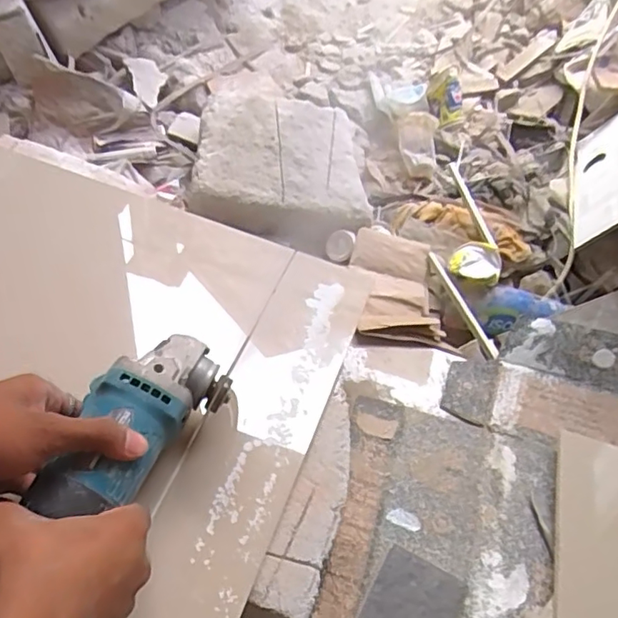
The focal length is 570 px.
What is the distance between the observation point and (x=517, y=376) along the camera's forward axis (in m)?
0.637

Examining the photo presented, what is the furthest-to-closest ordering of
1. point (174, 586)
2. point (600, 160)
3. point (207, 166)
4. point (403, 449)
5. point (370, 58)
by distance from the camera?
1. point (370, 58)
2. point (600, 160)
3. point (207, 166)
4. point (403, 449)
5. point (174, 586)

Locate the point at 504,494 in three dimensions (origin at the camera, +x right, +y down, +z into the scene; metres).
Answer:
(0.189, 0.182, 0.551)

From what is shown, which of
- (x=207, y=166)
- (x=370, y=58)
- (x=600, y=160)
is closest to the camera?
(x=207, y=166)

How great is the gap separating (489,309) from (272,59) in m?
0.634

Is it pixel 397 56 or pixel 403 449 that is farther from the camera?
pixel 397 56

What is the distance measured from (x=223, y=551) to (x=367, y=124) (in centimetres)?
81.5

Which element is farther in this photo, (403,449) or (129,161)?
(129,161)

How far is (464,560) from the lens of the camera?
0.503 meters

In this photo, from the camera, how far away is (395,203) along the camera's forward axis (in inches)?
35.37

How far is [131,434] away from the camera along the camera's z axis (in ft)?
1.172

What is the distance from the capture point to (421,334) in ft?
2.210

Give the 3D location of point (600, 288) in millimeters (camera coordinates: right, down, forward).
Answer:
(382, -19, 803)

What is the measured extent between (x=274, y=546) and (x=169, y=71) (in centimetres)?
84.0

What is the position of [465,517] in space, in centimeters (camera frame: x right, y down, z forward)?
(14.9, 20.0, 53.3)

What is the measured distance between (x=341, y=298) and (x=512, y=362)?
0.211m

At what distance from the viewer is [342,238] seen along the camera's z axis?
2.681 feet

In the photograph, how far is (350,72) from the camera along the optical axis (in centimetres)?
111.7

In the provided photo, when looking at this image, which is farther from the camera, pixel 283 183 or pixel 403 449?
pixel 283 183

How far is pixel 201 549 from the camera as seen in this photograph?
0.395 m

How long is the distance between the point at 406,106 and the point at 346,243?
32.0cm

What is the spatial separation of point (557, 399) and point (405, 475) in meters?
0.194

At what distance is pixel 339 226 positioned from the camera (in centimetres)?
82.5
